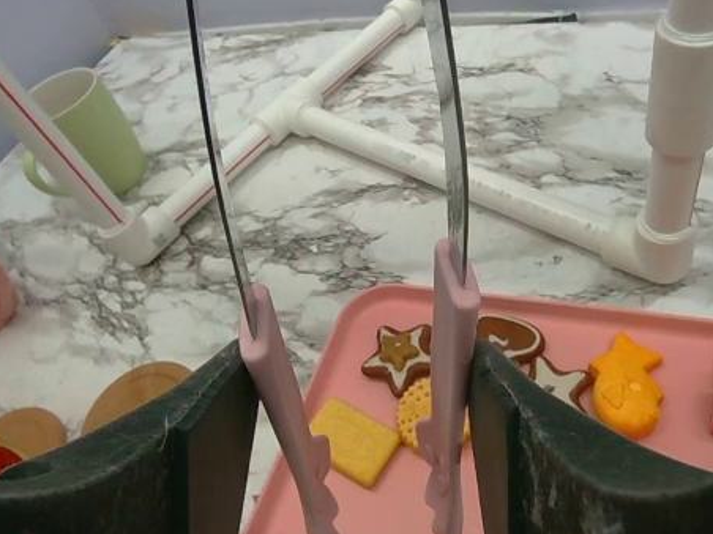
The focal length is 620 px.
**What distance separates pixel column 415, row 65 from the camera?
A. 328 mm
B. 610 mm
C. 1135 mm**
B.

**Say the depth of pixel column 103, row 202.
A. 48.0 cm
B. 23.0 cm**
A.

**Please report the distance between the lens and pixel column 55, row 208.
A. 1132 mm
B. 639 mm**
B.

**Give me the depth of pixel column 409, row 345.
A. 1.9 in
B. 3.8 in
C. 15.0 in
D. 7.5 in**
C.

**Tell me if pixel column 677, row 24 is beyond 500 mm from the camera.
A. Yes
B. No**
B.

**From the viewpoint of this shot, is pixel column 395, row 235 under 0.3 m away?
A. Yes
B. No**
B.

